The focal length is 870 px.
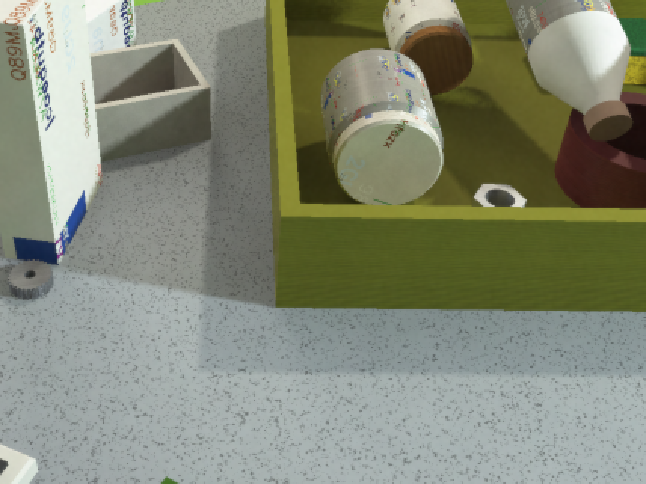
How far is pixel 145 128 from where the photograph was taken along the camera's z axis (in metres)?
0.649

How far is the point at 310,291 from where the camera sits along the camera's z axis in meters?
0.545

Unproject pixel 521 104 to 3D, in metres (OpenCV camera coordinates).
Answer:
(0.170, -0.118, 0.750)

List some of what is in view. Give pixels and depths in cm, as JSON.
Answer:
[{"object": "bottle", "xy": [563, 15], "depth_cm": 62.8}]

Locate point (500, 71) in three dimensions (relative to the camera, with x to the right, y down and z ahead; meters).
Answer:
(0.161, -0.155, 0.791)

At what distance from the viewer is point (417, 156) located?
595 mm

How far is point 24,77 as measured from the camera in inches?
18.45

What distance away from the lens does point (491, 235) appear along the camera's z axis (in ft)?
1.717

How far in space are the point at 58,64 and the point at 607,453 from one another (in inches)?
15.02

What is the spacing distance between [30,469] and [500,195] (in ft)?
1.200

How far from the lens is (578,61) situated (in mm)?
618

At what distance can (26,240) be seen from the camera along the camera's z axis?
0.552 metres

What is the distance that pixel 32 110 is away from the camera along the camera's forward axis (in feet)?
1.585
